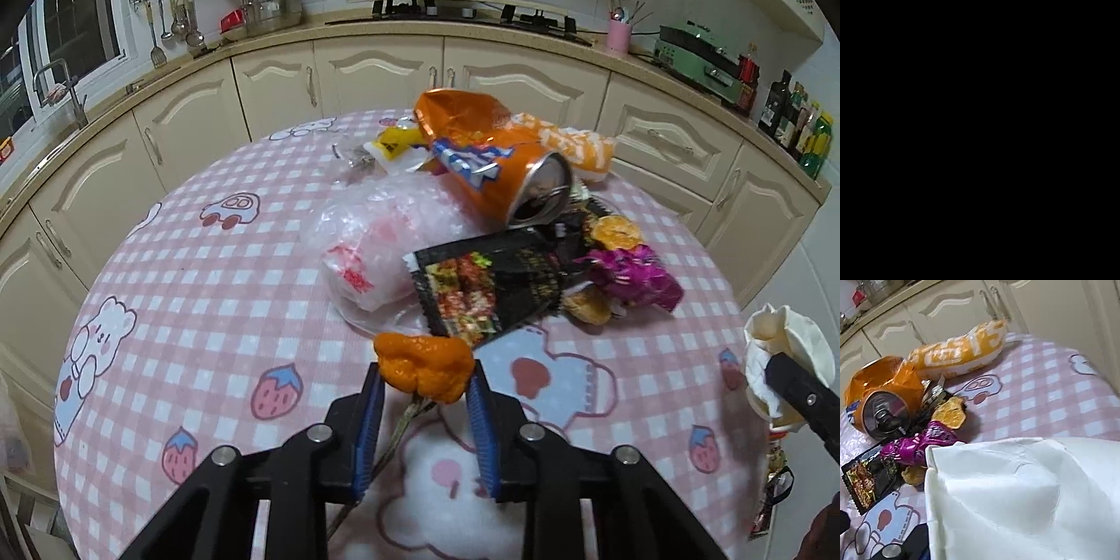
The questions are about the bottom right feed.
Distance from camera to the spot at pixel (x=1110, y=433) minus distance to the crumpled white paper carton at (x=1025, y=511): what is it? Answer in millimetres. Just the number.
71

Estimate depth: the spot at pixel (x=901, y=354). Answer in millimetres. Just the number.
1301

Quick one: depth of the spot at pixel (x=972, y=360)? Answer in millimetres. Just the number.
295

